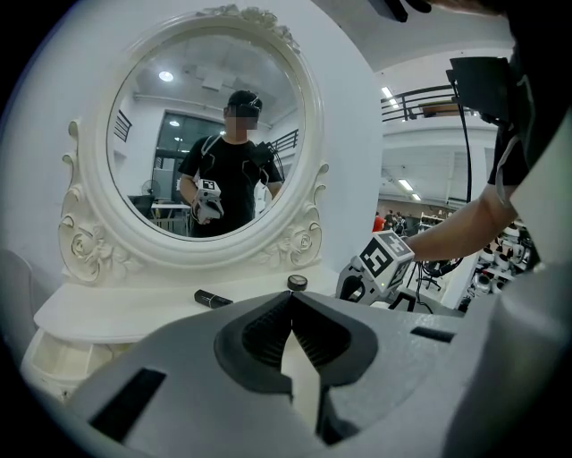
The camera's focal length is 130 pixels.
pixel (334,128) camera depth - 37.8 centimeters
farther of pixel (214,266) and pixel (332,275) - Pixel (332,275)
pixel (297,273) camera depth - 37.8 centimeters
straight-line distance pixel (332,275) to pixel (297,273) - 11.7 centimeters
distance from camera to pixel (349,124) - 42.4 centimeters
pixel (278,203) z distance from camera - 32.2 centimeters
